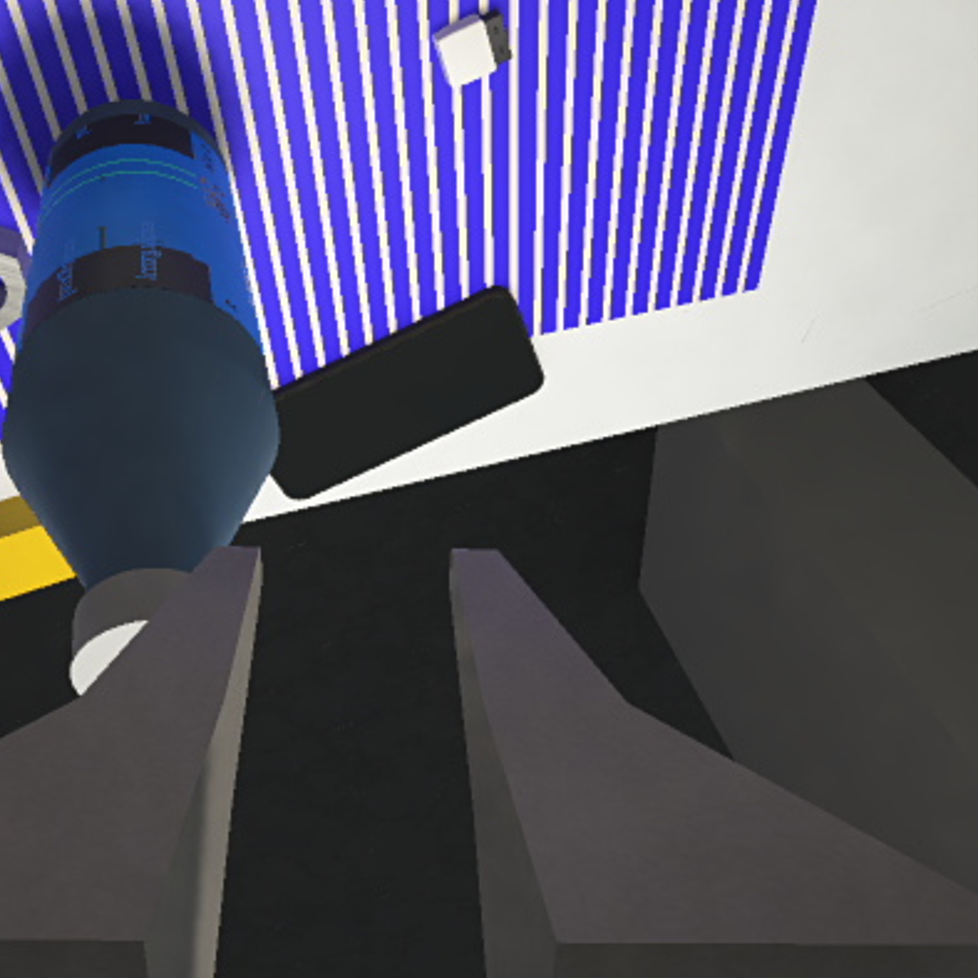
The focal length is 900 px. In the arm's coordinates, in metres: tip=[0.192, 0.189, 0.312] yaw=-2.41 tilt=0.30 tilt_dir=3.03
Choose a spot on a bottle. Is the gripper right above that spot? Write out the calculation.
Bottle: at (137, 368)
Where the gripper would land: (215, 14)
Offset right in the picture ≈ -0.032 m
Offset up in the picture ≈ -0.031 m
Picture right, in the arm's axes = (cos(yaw), sin(yaw)) = (cos(-2.41), sin(-2.41)) = (-0.744, -0.668)
Picture up, in the arm's axes = (-sin(yaw), cos(yaw)) = (0.668, -0.744)
Move = offset right * picture right + offset up * picture up = -0.032 * (-0.744, -0.668) + (-0.031) * (0.668, -0.744) = (0.003, 0.044) m
Goal = tip + move = (0.192, 0.189) + (0.003, 0.044) = (0.195, 0.233) m
Length of the move = sqrt(0.003^2 + 0.044^2) = 0.044 m
Lined up (within 0.02 m)? 0.044 >= 0.02, so no
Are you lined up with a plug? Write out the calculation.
Plug: at (472, 48)
Where the gripper would land: (215, 14)
Offset right in the picture ≈ 0.093 m
Offset up in the picture ≈ -0.013 m
Picture right, in the arm's axes = (cos(yaw), sin(yaw)) = (cos(-2.41), sin(-2.41)) = (-0.744, -0.668)
Picture up, in the arm's axes = (-sin(yaw), cos(yaw)) = (0.668, -0.744)
Move = offset right * picture right + offset up * picture up = 0.093 * (-0.744, -0.668) + (-0.013) * (0.668, -0.744) = (-0.078, -0.052) m
Goal = tip + move = (0.192, 0.189) + (-0.078, -0.052) = (0.114, 0.137) m
Length of the move = sqrt((-0.078)^2 + (-0.052)^2) = 0.094 m
Lined up (within 0.02 m)? 0.094 >= 0.02, so no
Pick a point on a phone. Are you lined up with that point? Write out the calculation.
Phone: at (403, 393)
Where the gripper would land: (215, 14)
Offset right in the picture ≈ 0.073 m
Offset up in the picture ≈ -0.175 m
Picture right, in the arm's axes = (cos(yaw), sin(yaw)) = (cos(-2.41), sin(-2.41)) = (-0.744, -0.668)
Picture up, in the arm's axes = (-sin(yaw), cos(yaw)) = (0.668, -0.744)
Move = offset right * picture right + offset up * picture up = 0.073 * (-0.744, -0.668) + (-0.175) * (0.668, -0.744) = (-0.171, 0.081) m
Goal = tip + move = (0.192, 0.189) + (-0.171, 0.081) = (0.021, 0.270) m
Length of the move = sqrt((-0.171)^2 + 0.081^2) = 0.189 m
Lined up (within 0.02 m)? 0.189 >= 0.02, so no
